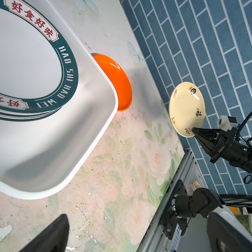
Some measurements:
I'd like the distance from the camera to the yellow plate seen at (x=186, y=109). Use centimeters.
41.4 cm, roughly.
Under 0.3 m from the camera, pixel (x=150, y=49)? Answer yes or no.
no
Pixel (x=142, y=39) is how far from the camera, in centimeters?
66.5 cm.
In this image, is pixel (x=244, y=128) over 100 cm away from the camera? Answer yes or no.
no
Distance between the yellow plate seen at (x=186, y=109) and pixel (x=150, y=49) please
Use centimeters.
They're about 37.6 cm apart.
